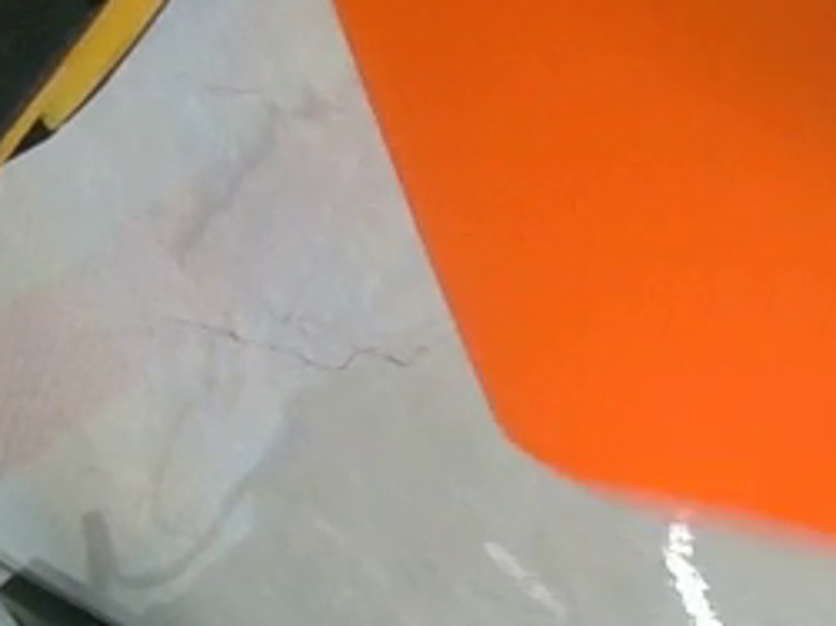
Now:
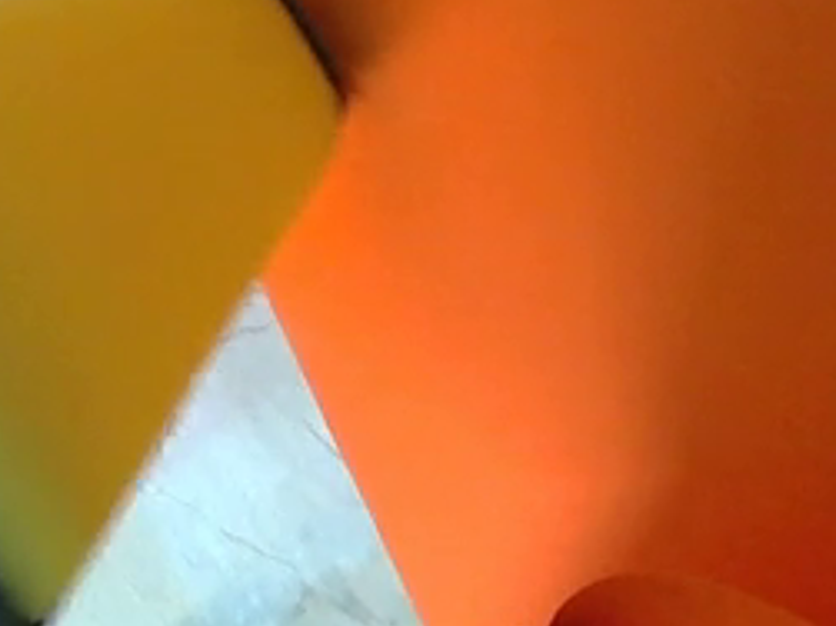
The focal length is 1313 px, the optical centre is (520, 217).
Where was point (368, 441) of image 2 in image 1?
out of view
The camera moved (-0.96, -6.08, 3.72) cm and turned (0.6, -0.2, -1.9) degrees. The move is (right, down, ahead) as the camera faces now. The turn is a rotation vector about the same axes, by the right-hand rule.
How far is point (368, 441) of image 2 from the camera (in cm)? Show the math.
Match in image 1: out of view, so can't triangulate
Estimated depth: about 11.9 cm
